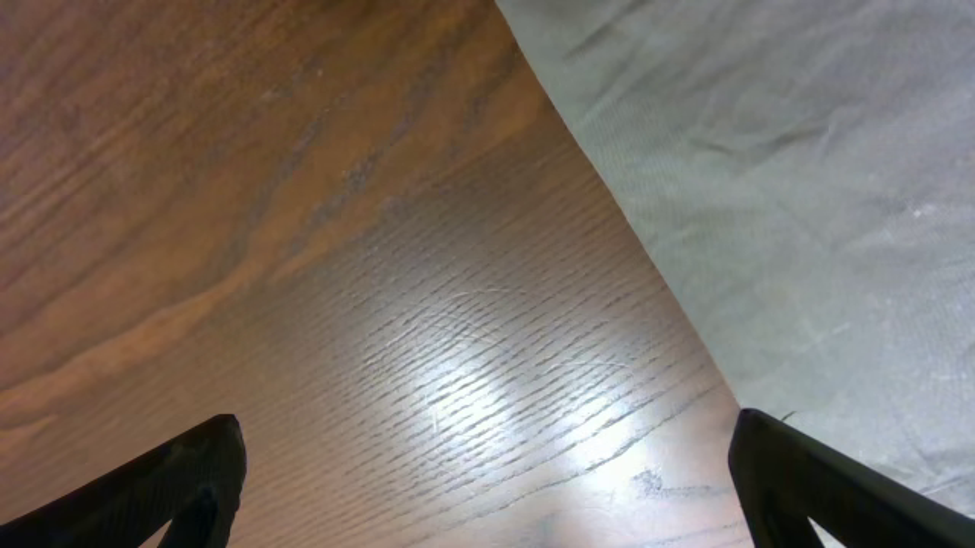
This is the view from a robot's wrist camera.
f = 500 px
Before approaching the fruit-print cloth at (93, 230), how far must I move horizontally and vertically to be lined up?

No fruit-print cloth in view, so I can't say.

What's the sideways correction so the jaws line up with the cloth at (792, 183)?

Maybe 12.6 cm to the right.

